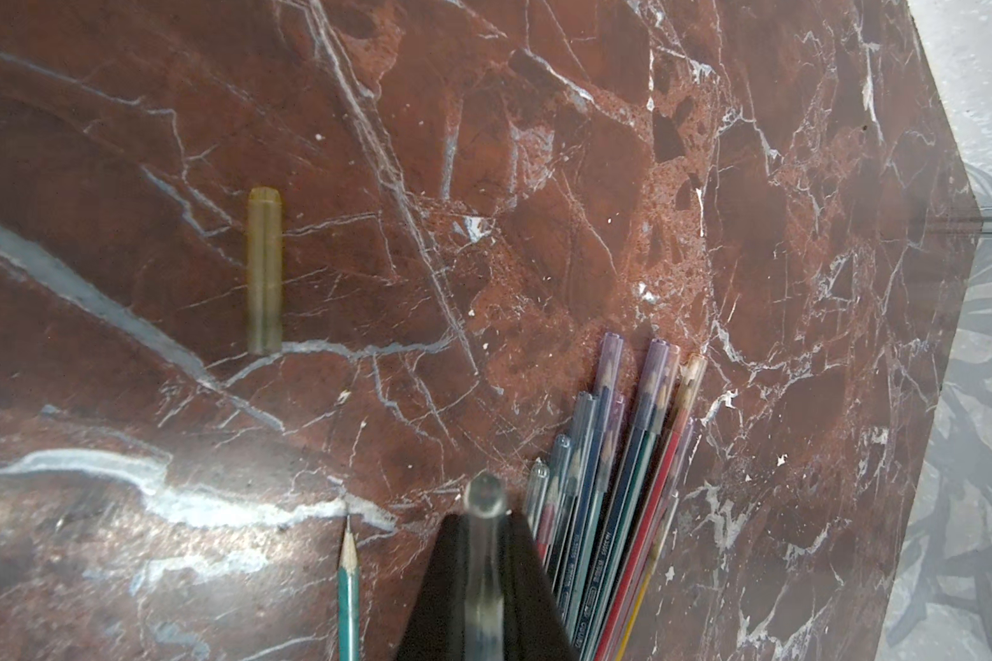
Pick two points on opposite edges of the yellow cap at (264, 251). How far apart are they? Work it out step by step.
Physical size ≈ 5.0 cm
Opposite edges: (264, 186), (264, 355)
Size in pixels = 355 - 186 = 169 px
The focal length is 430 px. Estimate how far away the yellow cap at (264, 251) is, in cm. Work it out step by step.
Depth = focal length · physical size / size in pixels = 430 · 5.0 / 169 = 12.7 cm
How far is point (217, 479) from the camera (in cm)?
13.5
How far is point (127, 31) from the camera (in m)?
0.113
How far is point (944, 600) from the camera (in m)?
0.552
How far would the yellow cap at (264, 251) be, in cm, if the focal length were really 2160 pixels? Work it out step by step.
Depth = focal length · physical size / size in pixels = 2160 · 5.0 / 169 = 63.9 cm
